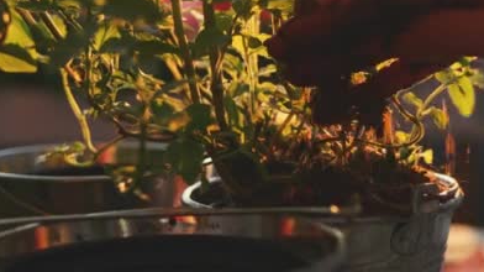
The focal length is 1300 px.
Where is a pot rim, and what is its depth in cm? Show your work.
Pixel: (441, 208)
Edges: (182, 200), (463, 198)
Size in the image = √((463 - 182)² + (200 - 198)²) = 281 px
True size ≈ 12.1 cm
Depth = focal length · true size / size in the image = 1300 · 12.1 / 281 = 56.0 cm
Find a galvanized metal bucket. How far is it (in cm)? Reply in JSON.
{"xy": [64, 184], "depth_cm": 64.0}
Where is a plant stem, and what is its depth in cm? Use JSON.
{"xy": [177, 5], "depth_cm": 56.1}
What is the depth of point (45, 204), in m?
0.64
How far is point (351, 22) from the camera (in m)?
0.48
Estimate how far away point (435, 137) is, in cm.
64.6
